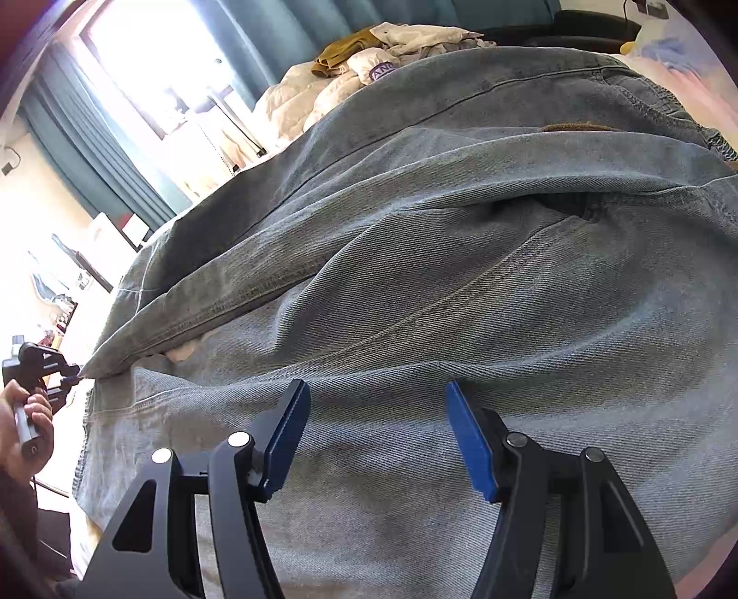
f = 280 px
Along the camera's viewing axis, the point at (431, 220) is 13.4 cm out.
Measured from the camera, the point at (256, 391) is 14.1 cm away.
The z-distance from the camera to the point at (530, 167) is 12.7 cm.
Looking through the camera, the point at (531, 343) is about 10.6 cm away.
